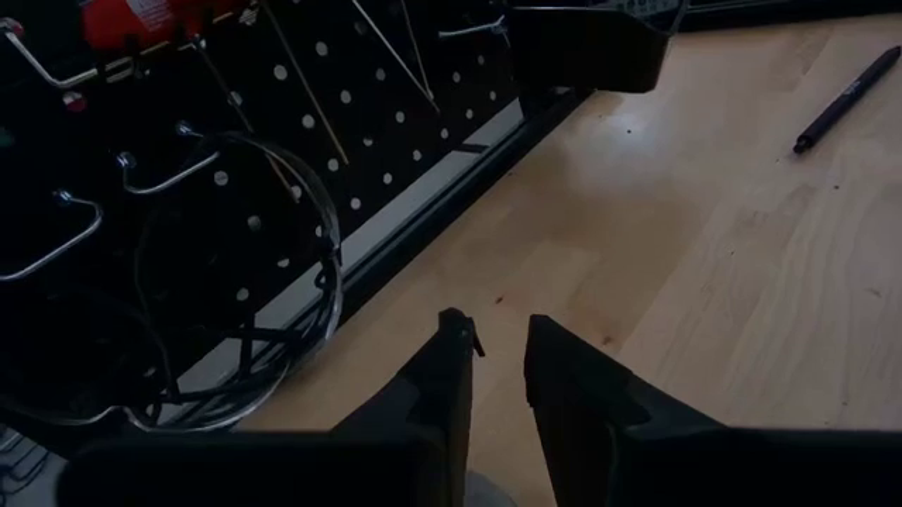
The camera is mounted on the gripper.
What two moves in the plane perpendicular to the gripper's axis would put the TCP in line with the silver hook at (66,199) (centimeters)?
Left 19.6cm / up 0.8cm.
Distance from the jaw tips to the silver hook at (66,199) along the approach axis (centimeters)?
11.5cm.
